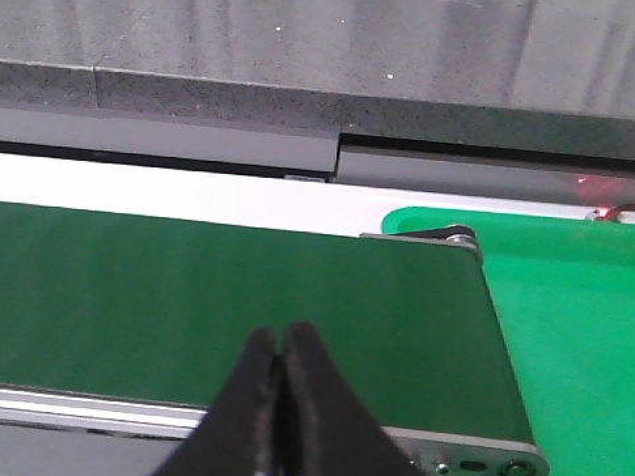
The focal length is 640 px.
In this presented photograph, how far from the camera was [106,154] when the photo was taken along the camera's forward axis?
61.2cm

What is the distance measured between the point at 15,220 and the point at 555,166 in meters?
0.470

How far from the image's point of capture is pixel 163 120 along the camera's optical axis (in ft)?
1.917

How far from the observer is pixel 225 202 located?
573 mm

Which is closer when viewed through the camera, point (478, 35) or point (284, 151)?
point (284, 151)

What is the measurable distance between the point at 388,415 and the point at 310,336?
0.701 ft

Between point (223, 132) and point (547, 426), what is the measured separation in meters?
0.362

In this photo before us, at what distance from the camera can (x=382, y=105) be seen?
0.569 meters

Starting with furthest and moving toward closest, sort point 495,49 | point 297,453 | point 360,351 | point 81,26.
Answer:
point 495,49 > point 81,26 > point 360,351 > point 297,453

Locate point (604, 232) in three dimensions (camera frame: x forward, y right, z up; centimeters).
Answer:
(53.5, 22.9, 0.5)

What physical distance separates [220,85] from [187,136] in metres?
0.066

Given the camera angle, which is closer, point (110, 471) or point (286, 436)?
point (286, 436)

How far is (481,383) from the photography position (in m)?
0.331

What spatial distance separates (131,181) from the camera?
1.919 feet

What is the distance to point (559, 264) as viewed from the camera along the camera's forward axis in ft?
1.776

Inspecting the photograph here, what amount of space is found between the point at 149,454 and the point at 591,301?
1.127ft

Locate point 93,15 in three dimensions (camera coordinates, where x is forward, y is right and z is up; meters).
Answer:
(0.667, -0.239, 0.238)

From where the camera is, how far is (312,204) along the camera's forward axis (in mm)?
585

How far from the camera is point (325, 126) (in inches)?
22.90

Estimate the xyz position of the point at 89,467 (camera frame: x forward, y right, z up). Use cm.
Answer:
(34.2, -12.0, -12.0)

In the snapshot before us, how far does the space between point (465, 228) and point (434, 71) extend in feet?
0.795

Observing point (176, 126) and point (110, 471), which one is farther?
point (176, 126)

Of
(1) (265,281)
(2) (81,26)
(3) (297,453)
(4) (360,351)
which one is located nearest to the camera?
(3) (297,453)
